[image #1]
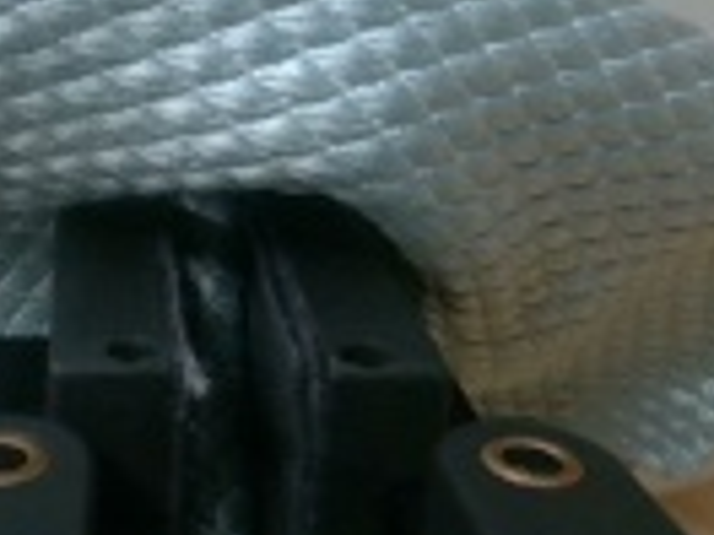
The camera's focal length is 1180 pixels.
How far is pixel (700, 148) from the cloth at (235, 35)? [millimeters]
Just about 39 mm.
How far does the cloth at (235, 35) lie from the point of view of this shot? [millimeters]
About 84 mm.
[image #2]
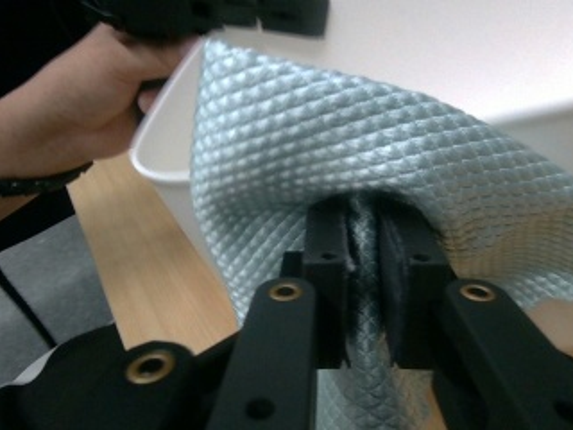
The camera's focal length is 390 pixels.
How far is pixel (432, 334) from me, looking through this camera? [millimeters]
Its depth is about 75 mm.
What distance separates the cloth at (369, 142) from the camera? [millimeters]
Around 85 mm.
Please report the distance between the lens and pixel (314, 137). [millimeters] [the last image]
Somewhere near 85 mm.
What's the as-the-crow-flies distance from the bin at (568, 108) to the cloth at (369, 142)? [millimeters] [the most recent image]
About 62 mm, straight-line.
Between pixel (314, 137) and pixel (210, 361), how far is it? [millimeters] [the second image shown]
About 49 mm apart.
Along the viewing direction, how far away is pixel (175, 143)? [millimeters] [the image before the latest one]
Around 89 mm.
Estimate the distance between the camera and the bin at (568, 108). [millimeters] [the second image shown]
Roughly 100 mm from the viewpoint.
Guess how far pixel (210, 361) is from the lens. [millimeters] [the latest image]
Looks like 69 mm.
